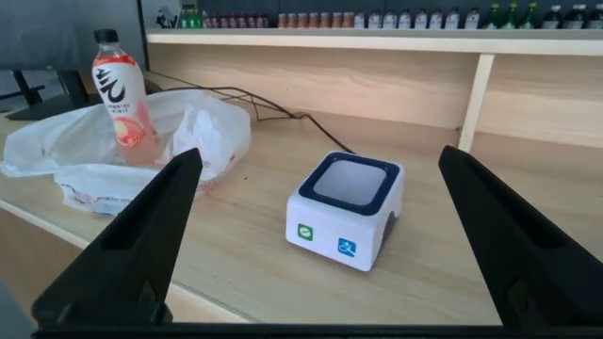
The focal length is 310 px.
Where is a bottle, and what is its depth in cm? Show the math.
Position in the image: (116, 70)
Edge pixels: (105, 103), (144, 90)
Apparent size = √((144 - 105)² + (103 - 90)²) = 41 px
True size ≈ 6.0 cm
Distance = focal length × true size / apparent size = 310 × 6.0 / 41 = 45.4 cm
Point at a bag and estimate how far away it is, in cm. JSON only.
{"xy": [63, 146], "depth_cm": 49.4}
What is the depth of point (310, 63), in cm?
67.7
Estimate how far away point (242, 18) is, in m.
2.069
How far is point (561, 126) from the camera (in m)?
0.507
